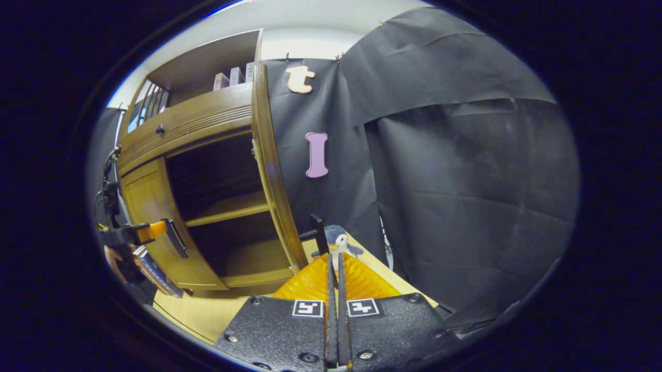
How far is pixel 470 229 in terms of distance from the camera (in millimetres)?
451

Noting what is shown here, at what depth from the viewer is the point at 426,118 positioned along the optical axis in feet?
1.742

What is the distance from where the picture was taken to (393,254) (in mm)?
1078

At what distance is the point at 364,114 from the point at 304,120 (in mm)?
380

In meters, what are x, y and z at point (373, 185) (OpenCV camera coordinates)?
(0.291, -0.038, 1.139)

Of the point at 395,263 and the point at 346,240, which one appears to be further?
the point at 395,263

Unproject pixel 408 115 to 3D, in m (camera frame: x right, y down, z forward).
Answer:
(0.329, -0.361, 0.595)

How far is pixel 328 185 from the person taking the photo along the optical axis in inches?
43.66

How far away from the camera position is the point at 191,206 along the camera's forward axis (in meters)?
0.501

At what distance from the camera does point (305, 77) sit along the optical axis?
921 mm

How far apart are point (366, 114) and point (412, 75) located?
15.41 inches

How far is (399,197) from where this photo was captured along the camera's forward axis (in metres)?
0.793

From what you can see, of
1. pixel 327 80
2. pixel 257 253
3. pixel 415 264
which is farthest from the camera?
pixel 327 80

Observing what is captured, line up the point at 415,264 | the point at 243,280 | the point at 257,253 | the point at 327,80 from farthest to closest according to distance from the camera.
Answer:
the point at 327,80 > the point at 415,264 > the point at 257,253 > the point at 243,280

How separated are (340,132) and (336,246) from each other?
84.8 centimetres

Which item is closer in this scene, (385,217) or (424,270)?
(424,270)

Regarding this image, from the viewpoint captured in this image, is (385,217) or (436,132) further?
(385,217)

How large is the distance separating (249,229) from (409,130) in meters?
0.908

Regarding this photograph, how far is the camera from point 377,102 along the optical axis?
0.717 m

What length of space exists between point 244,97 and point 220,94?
0.075 metres

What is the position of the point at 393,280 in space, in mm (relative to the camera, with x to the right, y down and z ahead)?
(210, 355, 465)

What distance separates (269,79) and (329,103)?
1.578ft

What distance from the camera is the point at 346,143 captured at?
1086 millimetres
